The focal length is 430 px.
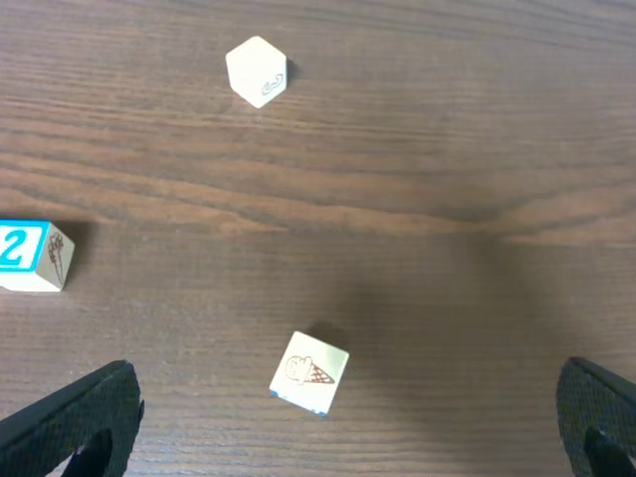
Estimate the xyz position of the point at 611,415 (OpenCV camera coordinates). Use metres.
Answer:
(0.050, 0.030, 0.069)

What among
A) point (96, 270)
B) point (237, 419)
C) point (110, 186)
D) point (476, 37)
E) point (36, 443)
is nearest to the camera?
point (36, 443)

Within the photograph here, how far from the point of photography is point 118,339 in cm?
24.1

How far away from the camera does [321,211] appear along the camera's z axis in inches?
11.02

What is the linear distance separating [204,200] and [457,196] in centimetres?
16.8

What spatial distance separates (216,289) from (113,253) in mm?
66

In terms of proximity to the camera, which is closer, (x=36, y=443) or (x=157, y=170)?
(x=36, y=443)

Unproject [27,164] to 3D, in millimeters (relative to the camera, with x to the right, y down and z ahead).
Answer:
(-186, -47, 284)

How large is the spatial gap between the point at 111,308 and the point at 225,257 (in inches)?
2.68

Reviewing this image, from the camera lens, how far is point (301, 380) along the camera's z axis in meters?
0.207

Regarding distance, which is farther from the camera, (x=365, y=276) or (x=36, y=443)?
(x=365, y=276)

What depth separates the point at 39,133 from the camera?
11.59 inches

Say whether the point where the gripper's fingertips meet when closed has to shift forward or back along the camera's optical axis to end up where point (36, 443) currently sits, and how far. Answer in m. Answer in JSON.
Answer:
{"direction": "back", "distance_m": 0.022}

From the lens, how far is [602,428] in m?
0.072

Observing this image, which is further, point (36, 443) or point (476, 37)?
point (476, 37)

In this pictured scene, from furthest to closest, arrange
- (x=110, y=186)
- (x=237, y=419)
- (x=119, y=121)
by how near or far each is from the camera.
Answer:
(x=119, y=121) → (x=110, y=186) → (x=237, y=419)

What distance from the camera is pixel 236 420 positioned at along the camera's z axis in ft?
0.740

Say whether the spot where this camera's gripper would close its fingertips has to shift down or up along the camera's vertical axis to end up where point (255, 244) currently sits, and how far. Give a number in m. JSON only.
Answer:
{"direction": "up", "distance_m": 0.031}

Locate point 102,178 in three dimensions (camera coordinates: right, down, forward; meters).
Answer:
(-0.138, -0.039, 0.283)

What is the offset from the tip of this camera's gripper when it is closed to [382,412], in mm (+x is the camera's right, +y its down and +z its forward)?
(30, 59, 135)

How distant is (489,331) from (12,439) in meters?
0.237

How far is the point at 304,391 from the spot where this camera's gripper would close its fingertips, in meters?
0.117

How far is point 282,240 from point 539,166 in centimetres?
19.5

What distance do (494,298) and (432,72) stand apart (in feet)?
0.619

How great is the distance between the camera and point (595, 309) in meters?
0.260

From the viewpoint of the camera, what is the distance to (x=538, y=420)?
9.09 inches

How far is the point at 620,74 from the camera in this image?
35.1cm
